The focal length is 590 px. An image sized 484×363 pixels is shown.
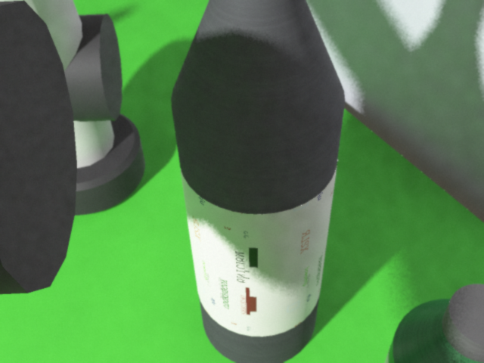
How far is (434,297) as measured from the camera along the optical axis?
40.0cm

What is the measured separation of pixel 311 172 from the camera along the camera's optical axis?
0.250 metres

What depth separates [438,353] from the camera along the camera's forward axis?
257 mm

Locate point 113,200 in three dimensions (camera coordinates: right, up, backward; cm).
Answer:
(-9.9, -1.5, -45.4)

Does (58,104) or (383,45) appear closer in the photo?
(58,104)

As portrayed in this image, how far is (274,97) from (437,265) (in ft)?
0.816

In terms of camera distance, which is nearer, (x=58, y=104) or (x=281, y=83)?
(x=58, y=104)

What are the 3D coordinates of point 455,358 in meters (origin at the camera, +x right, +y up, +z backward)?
(0.091, -0.075, -0.251)

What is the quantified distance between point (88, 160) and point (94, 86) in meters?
0.079

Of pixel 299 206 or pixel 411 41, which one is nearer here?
pixel 299 206

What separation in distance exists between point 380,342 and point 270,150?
0.664ft

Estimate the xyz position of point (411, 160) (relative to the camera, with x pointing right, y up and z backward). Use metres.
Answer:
(0.149, 0.018, -0.517)

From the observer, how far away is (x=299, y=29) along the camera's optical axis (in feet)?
0.720

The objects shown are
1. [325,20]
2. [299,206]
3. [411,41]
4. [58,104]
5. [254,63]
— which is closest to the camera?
[58,104]

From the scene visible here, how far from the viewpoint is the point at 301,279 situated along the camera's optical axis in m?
0.309

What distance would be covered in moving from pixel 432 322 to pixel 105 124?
27.6 cm

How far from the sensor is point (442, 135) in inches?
18.50

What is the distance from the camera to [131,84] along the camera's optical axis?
56.7 centimetres

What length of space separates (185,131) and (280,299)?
0.386 ft

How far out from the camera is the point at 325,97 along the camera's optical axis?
0.776 feet

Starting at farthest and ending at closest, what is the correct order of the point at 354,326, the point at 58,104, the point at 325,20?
the point at 325,20 > the point at 354,326 > the point at 58,104

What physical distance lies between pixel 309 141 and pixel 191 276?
0.208 meters

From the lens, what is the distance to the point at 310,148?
238 mm
